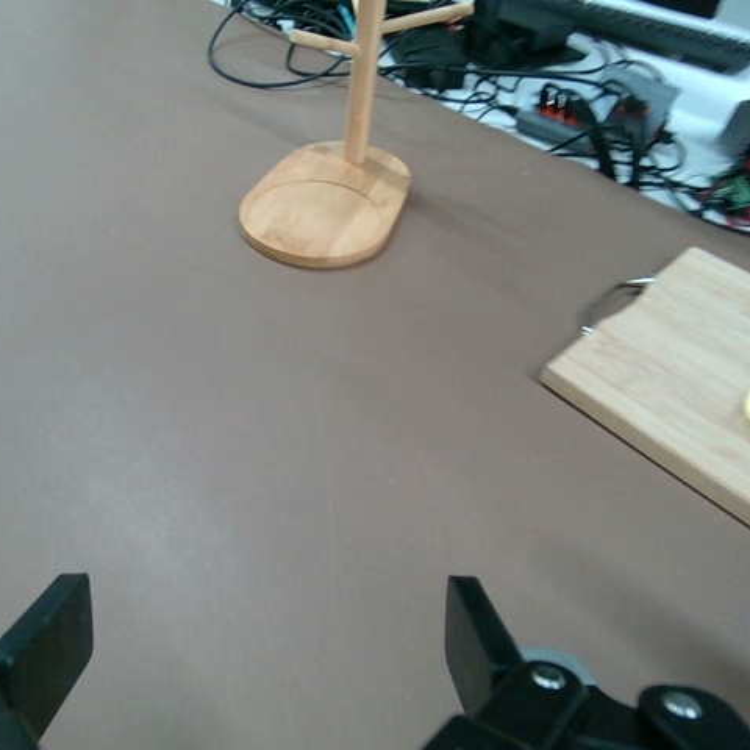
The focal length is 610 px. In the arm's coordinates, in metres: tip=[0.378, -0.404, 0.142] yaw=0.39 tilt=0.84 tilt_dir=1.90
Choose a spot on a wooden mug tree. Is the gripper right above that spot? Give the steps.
Wooden mug tree: at (324, 210)
Spot straight below the gripper: (268, 742)
Offset right in the image ≈ 0.039 m
Offset up in the image ≈ 0.427 m
Image right, in the arm's axes = (cos(yaw), sin(yaw)) = (cos(0.39), sin(0.39)) = (0.925, 0.380)
Image up, in the arm's axes = (-sin(yaw), cos(yaw)) = (-0.380, 0.925)
Move = offset right × image right + offset up × image up = 0.039 × (0.925, 0.380) + 0.427 × (-0.380, 0.925) = (-0.126, 0.410) m
Target = tip + move = (0.378, -0.404) + (-0.126, 0.410) = (0.252, 0.006) m
Length of the move = √((-0.126)² + 0.410²) = 0.429 m
Lined up (within 0.02 m)? 0.429 ≥ 0.02, so no
